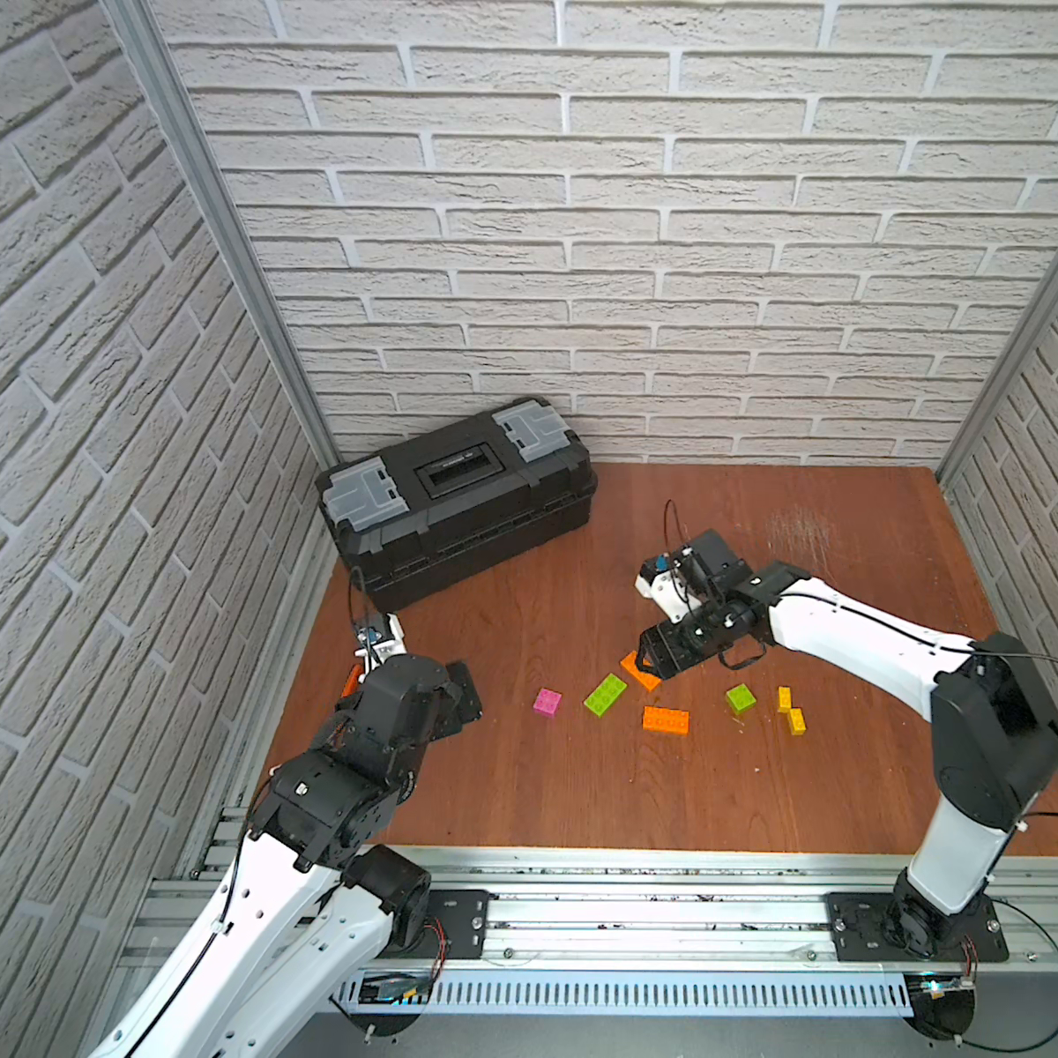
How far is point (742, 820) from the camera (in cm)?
83.9
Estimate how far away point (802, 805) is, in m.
0.85
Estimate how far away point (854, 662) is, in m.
0.57
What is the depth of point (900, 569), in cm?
109.5
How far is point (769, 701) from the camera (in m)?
0.94
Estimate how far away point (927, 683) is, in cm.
50.0
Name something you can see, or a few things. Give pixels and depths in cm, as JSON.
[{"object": "green square lego brick", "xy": [741, 699], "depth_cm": 92.7}, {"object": "black plastic toolbox", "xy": [413, 532], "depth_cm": 92.6}]
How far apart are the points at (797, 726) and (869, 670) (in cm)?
37.5
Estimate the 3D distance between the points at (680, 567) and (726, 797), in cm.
34.1
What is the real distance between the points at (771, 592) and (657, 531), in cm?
51.6
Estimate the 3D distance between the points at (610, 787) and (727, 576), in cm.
35.5
